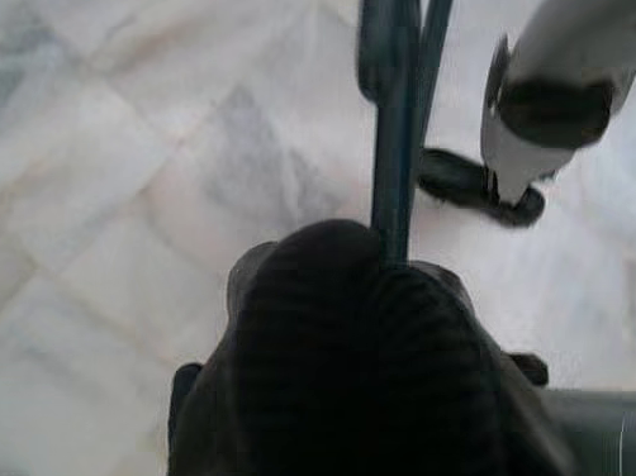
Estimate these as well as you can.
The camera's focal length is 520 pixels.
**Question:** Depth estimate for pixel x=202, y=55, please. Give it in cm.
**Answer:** 78.5 cm

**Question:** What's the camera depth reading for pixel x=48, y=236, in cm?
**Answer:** 75.9 cm

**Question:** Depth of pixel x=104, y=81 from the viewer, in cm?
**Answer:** 78.6 cm

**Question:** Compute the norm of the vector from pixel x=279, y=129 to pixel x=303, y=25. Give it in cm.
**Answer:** 16.7 cm

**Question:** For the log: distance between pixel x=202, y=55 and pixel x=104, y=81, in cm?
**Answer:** 15.7 cm

